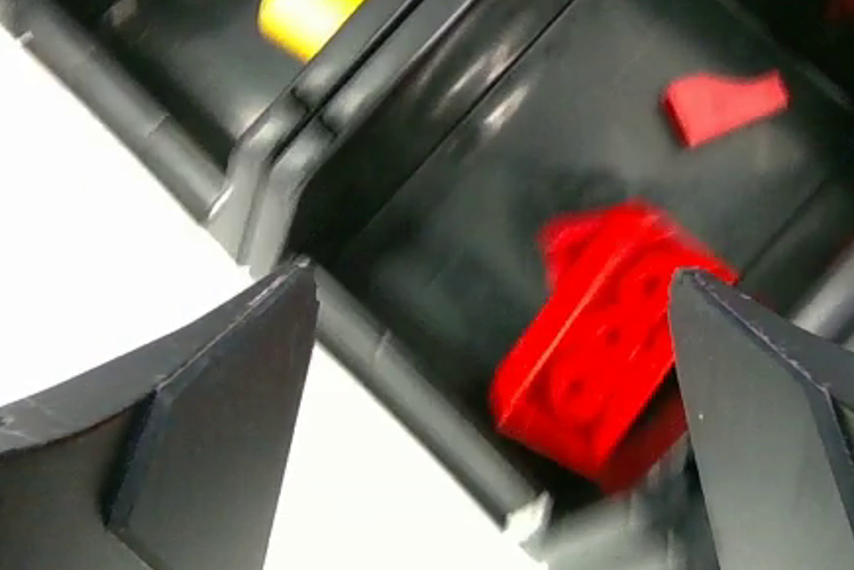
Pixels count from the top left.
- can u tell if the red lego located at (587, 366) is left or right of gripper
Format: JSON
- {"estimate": "right"}
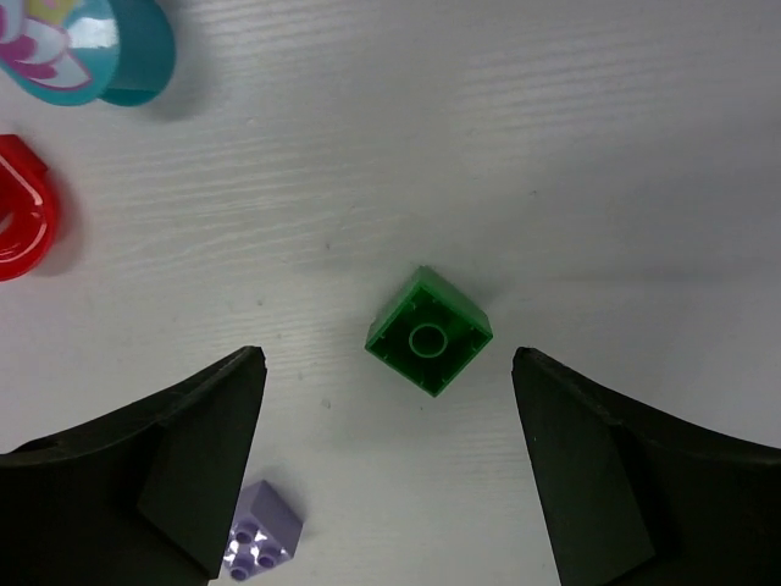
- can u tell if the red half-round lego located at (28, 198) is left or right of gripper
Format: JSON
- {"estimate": "left"}
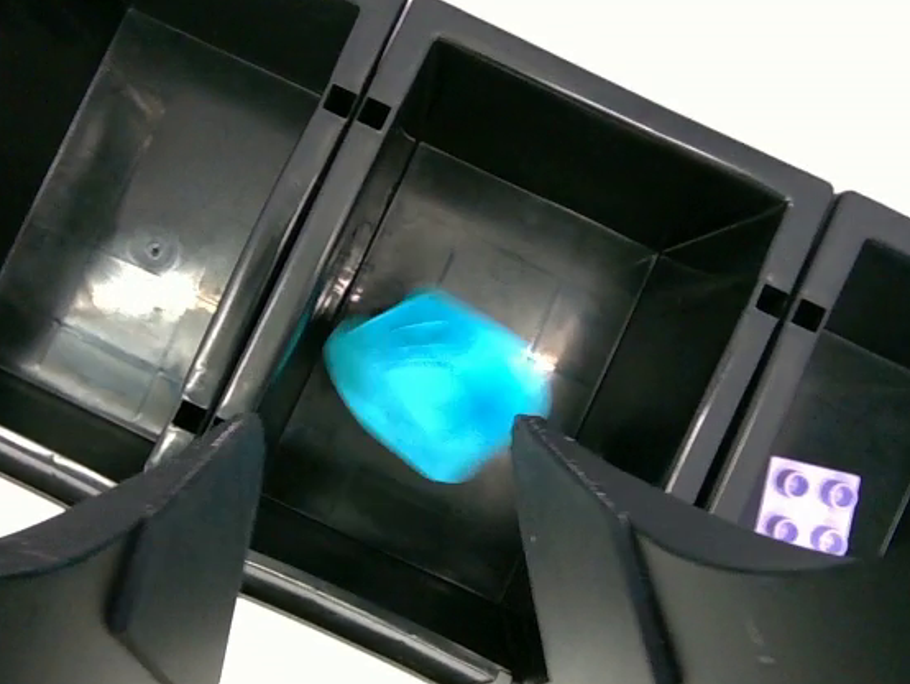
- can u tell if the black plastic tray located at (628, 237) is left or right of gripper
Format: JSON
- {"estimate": "right"}
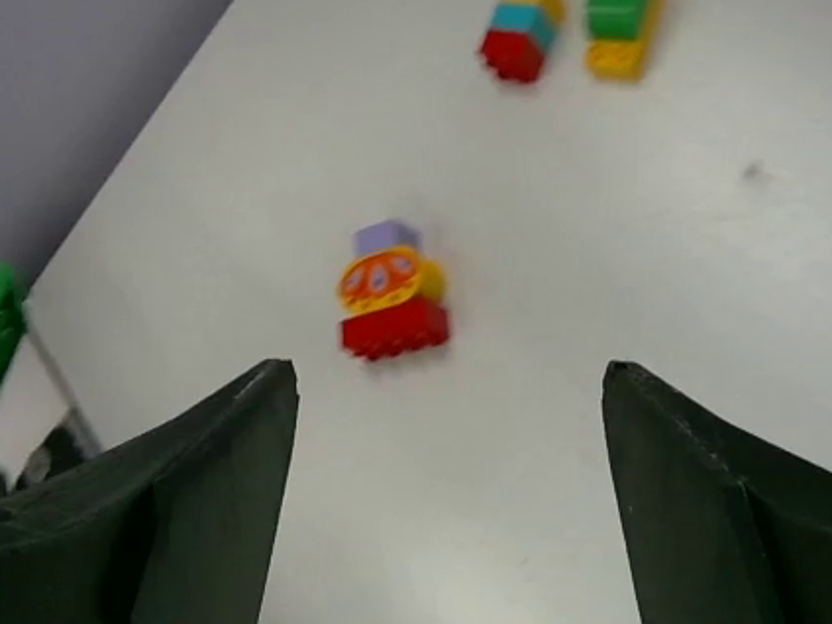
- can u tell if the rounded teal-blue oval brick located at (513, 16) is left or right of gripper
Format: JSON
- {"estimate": "right"}
